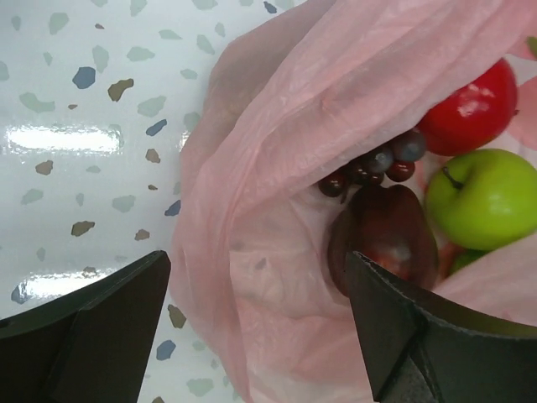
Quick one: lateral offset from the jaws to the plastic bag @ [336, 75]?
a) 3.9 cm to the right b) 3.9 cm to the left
a) 3.9 cm to the right
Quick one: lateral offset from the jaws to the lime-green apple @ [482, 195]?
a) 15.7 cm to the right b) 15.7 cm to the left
a) 15.7 cm to the right
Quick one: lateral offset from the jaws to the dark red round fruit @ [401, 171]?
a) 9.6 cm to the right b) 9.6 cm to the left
a) 9.6 cm to the right
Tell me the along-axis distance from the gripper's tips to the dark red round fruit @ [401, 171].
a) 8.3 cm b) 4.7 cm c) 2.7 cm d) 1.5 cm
a) 8.3 cm
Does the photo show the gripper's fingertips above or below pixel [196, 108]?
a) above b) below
b) below
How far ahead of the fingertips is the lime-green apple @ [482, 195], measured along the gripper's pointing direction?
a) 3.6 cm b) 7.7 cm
b) 7.7 cm
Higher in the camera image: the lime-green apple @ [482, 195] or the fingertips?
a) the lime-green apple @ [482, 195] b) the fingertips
a) the lime-green apple @ [482, 195]
